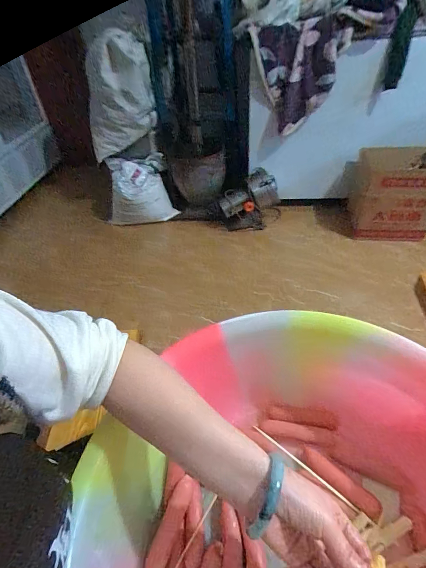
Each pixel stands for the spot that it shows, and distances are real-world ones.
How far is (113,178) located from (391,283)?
1.47 meters

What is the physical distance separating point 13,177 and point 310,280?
5.960ft

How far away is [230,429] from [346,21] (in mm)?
1569

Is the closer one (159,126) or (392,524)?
(392,524)

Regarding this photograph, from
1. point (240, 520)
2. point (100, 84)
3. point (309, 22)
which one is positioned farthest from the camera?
point (100, 84)

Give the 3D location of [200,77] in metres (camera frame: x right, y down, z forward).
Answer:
(-0.060, -0.996, 1.519)

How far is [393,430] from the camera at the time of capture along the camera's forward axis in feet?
1.29

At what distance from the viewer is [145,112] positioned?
154.8 cm

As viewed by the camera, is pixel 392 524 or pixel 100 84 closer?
pixel 392 524

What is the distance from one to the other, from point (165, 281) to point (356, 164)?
1143 mm

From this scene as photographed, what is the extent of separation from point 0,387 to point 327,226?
160.5 cm

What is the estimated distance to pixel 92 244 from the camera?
183.2cm

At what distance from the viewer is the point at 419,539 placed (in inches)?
13.48

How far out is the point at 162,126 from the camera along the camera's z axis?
1.59 metres

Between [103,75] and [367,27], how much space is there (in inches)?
45.83

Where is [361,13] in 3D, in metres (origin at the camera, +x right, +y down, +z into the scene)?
(0.580, -1.051, 1.224)

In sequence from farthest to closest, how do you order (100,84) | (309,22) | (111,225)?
1. (111,225)
2. (100,84)
3. (309,22)

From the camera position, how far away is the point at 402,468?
38.4 cm

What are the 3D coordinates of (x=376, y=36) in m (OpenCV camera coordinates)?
(0.705, -1.069, 1.357)

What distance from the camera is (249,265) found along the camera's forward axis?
60.80 inches

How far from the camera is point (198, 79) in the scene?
1.53 metres

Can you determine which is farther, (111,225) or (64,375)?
(111,225)

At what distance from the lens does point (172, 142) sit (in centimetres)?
166.1
